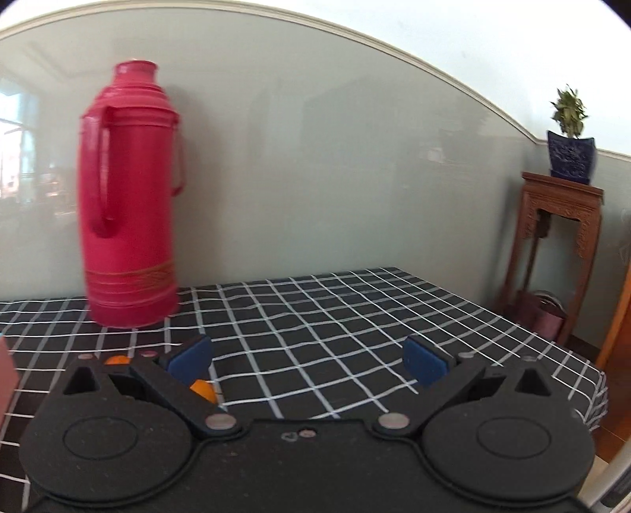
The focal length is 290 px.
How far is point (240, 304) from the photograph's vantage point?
1.427 feet

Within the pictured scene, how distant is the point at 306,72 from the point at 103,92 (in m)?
0.377

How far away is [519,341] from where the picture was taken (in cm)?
35.4

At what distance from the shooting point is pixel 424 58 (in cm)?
60.0

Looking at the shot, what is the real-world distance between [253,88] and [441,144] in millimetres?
512

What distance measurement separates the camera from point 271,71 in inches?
17.86

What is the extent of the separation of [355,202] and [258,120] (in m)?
0.264

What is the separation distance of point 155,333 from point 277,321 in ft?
0.541

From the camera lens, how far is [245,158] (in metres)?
0.487

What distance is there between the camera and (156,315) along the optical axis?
0.356 meters

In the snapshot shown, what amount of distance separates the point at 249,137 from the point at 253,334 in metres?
0.337

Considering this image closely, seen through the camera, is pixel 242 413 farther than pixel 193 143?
No

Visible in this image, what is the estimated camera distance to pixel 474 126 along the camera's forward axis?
72.7 cm

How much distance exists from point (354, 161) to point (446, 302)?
0.339 meters

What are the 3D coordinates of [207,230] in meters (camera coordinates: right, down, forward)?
(-0.177, -0.066, 0.492)

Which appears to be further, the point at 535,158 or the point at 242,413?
the point at 535,158

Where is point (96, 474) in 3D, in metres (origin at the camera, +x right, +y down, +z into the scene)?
(-0.038, 0.037, 0.032)

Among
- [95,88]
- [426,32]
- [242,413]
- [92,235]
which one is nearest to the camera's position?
[242,413]

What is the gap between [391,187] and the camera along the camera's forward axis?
2.116 ft

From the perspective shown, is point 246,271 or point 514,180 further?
point 514,180

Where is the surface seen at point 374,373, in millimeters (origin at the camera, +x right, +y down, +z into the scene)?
(72, 115, 300)

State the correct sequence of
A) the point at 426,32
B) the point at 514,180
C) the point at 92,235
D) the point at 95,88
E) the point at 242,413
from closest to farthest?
the point at 242,413, the point at 92,235, the point at 95,88, the point at 426,32, the point at 514,180

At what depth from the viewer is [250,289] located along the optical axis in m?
0.494
